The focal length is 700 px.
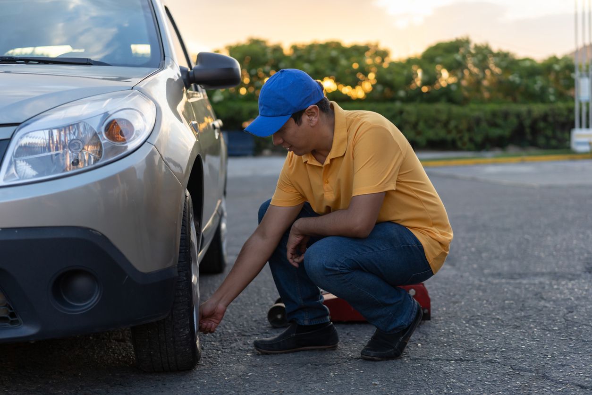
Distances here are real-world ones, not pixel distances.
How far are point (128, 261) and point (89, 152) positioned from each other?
0.33 metres

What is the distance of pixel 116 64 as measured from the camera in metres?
2.74

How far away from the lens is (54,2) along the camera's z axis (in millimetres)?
3096

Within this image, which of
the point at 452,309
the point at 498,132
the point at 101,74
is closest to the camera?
the point at 101,74

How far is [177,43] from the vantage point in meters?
3.58

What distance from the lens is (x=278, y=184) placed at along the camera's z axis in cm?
279

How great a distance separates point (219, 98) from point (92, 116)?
16.8m

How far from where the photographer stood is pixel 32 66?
2.53m

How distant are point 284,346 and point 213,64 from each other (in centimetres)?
126

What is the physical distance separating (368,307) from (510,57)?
65.0 ft

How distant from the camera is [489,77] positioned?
20688mm

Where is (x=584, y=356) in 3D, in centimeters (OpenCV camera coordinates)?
(108, 59, 263)

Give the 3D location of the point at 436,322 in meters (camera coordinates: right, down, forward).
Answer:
(0.64, 0.57, 3.20)

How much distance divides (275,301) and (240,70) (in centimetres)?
114

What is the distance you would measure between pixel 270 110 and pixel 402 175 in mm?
556

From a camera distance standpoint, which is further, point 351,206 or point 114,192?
point 351,206

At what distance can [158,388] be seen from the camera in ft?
7.84

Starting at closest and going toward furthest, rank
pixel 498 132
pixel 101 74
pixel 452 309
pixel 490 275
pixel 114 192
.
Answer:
pixel 114 192 → pixel 101 74 → pixel 452 309 → pixel 490 275 → pixel 498 132

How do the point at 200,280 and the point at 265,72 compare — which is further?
the point at 265,72

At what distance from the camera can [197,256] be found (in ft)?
8.48

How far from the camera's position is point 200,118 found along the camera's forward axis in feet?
10.2

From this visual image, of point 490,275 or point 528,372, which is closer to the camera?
point 528,372

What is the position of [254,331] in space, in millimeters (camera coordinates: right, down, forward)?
(-184, 596, 3131)
